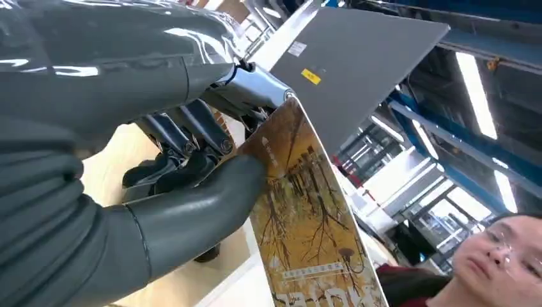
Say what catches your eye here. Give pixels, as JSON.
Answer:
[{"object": "yellow printed card", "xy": [300, 212]}]

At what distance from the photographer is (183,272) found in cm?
42.5
